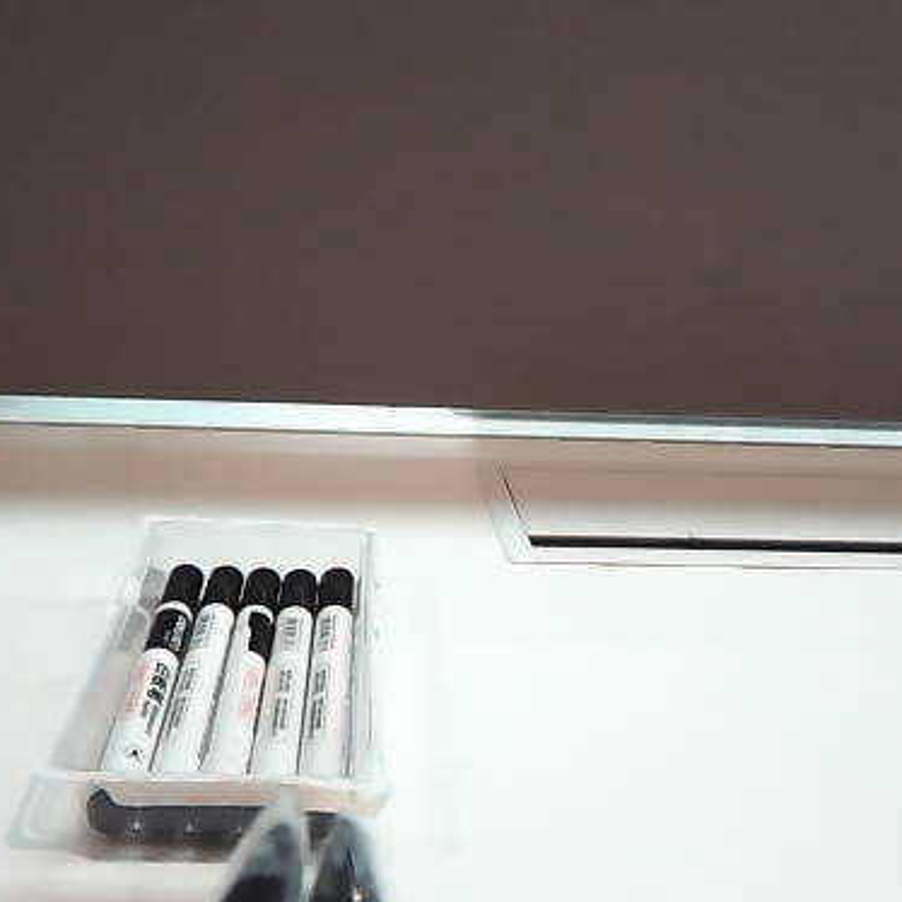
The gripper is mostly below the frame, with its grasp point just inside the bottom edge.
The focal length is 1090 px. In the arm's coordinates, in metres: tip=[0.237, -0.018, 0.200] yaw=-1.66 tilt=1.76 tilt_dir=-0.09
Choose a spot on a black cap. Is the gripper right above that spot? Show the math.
Black cap: at (227, 580)
Going straight down, the gripper lands: below the picture
Gap right in the picture ≈ -0.062 m
Gap up in the picture ≈ 0.334 m
Picture right, in the arm's axes = (cos(yaw), sin(yaw)) = (cos(-1.66), sin(-1.66)) = (-0.089, -0.996)
Picture up, in the arm's axes = (-sin(yaw), cos(yaw)) = (0.996, -0.089)
Move = gap right × picture right + gap up × picture up = -0.062 × (-0.089, -0.996) + 0.334 × (0.996, -0.089) = (0.338, 0.032) m
Goal = tip + move = (0.237, -0.018) + (0.338, 0.032) = (0.575, 0.014) m
Distance to move = √(0.338² + 0.032²) = 0.340 m
Lined up (within 0.02 m)? 0.340 ≥ 0.02, so no
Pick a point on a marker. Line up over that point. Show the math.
Marker: at (131, 746)
Going straight down, the gripper lands: below the picture
Gap right in the picture ≈ -0.076 m
Gap up in the picture ≈ 0.228 m
Picture right, in the arm's axes = (cos(yaw), sin(yaw)) = (cos(-1.66), sin(-1.66)) = (-0.089, -0.996)
Picture up, in the arm's axes = (-sin(yaw), cos(yaw)) = (0.996, -0.089)
Move = gap right × picture right + gap up × picture up = -0.076 × (-0.089, -0.996) + 0.228 × (0.996, -0.089) = (0.234, 0.055) m
Goal = tip + move = (0.237, -0.018) + (0.234, 0.055) = (0.471, 0.037) m
Distance to move = √(0.234² + 0.055²) = 0.240 m
Lined up before moving (within 0.02 m)? 0.240 ≥ 0.02, so no
